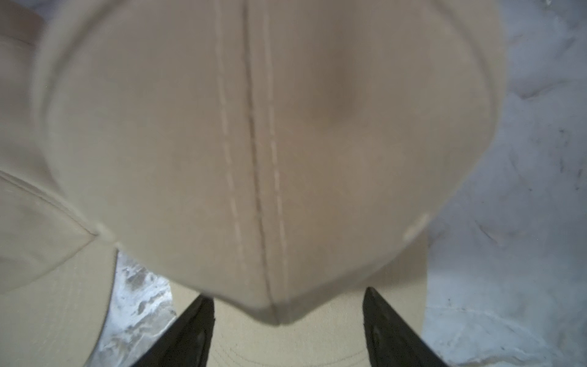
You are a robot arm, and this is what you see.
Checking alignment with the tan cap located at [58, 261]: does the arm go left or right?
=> left
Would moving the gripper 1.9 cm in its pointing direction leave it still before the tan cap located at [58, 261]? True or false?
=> true
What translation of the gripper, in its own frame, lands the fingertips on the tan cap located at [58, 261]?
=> 17.1 cm to the left; 2.8 cm down; 4.6 cm forward
